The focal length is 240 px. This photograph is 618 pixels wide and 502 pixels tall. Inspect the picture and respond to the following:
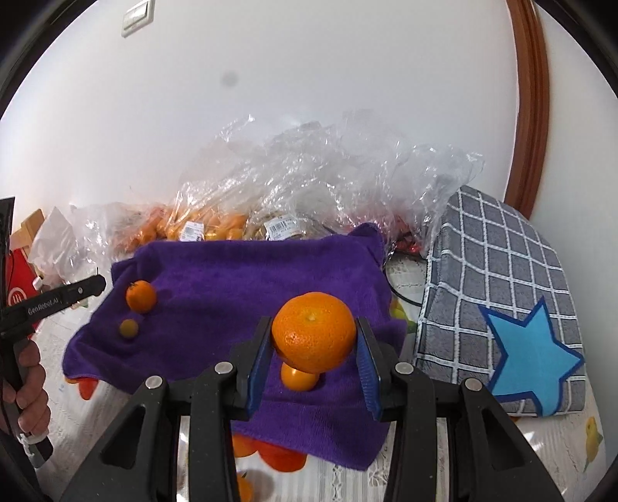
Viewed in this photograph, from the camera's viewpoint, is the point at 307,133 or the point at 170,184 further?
the point at 170,184

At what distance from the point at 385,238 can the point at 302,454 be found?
0.831 ft

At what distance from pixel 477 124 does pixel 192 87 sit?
55.1 cm

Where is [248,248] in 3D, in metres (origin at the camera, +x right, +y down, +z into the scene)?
(-0.086, -0.019, 0.308)

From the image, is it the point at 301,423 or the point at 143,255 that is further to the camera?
the point at 143,255

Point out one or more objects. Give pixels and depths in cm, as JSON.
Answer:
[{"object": "big orange", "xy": [313, 332], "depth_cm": 9.9}]

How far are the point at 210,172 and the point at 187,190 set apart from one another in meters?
0.056

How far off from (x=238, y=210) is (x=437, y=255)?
0.307 metres

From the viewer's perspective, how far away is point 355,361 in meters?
0.174

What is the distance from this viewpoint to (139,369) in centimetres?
18.2

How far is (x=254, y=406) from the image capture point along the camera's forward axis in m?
0.069

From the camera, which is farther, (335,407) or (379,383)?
(335,407)

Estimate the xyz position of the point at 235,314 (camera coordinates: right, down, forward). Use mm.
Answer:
(-86, 57, 248)

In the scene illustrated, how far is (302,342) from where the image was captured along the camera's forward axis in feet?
0.321

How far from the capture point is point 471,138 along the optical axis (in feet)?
1.134

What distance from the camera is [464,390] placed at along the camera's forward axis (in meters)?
0.060

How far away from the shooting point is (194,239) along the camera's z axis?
0.355 meters

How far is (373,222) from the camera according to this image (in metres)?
0.300
